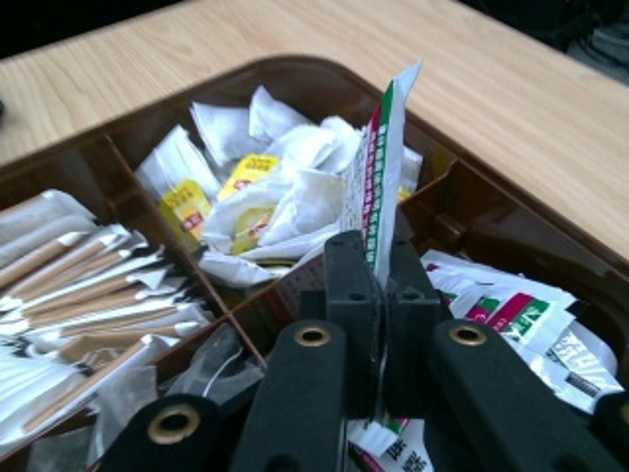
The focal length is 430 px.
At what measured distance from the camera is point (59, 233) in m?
0.21

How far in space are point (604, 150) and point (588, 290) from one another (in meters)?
0.16

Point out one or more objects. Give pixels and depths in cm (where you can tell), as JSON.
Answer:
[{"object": "brown tray", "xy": [602, 286], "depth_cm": 16.5}, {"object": "thin sachet", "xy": [384, 156]}]

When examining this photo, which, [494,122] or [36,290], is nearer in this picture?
[36,290]

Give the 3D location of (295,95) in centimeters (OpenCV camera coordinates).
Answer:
(-1.1, -8.6, 26.1)

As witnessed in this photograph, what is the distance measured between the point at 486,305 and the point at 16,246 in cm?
20.8

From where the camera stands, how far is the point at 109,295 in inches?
7.11

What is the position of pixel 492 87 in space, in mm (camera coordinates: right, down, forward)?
(139, -116, 327)

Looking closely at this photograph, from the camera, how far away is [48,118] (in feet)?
1.07

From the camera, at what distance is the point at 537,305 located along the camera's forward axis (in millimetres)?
167

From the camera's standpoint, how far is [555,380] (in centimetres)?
13.6

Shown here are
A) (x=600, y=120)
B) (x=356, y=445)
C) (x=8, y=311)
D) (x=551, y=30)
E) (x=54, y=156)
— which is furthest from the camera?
(x=551, y=30)

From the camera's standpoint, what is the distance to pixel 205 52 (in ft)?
1.22

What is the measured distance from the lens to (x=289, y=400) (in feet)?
0.18

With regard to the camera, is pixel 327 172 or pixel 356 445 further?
pixel 327 172

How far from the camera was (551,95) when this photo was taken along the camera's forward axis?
0.32m

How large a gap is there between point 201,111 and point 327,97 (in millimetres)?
72

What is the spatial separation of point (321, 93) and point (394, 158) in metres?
0.17
